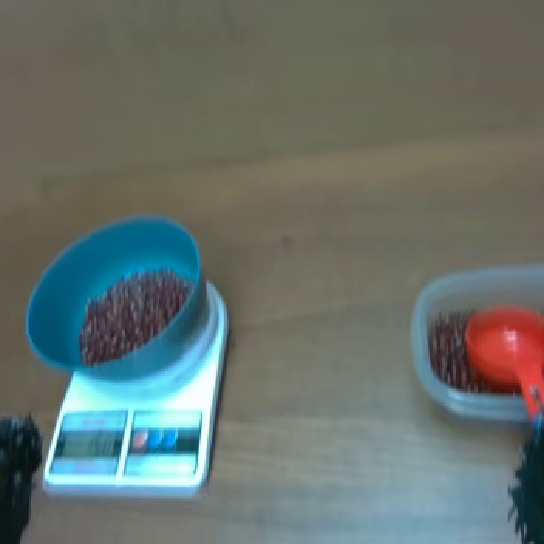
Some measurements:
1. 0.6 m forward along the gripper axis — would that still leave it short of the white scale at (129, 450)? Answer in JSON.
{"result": false}
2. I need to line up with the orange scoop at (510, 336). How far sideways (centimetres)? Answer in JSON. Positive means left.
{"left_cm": -17.7}
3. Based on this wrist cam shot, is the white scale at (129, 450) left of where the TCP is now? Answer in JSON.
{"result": true}
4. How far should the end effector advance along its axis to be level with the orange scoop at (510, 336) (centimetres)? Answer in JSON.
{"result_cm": 26.6}
